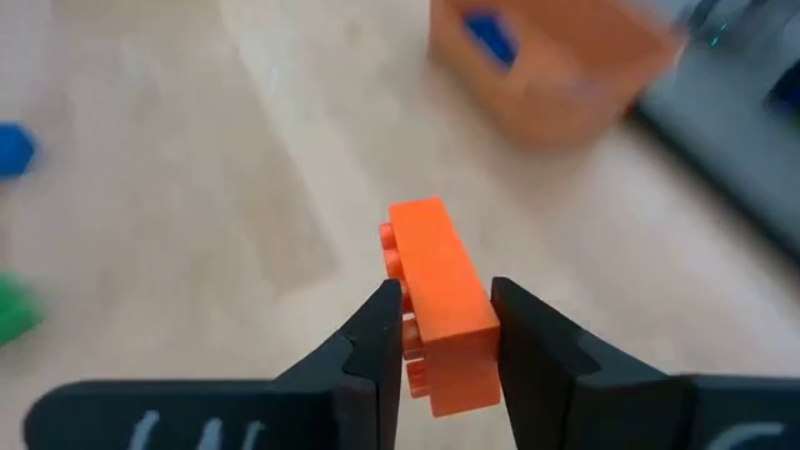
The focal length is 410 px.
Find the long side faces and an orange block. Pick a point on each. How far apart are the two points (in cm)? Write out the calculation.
Long side faces: at (469, 328), depth: about 9.0 cm
Orange block: at (430, 255), depth: about 11.2 cm
Difference in the image plane: about 1.6 cm
Depth difference = 11.2 - 9.0 = 2.2 cm
Total distance = sqrt(difference in the image plane^2 + depth difference^2) = sqrt(1.6^2 + 2.2^2) = 2.7 cm
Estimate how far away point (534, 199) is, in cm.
31.3
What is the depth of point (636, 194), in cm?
32.8
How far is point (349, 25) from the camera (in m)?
0.411
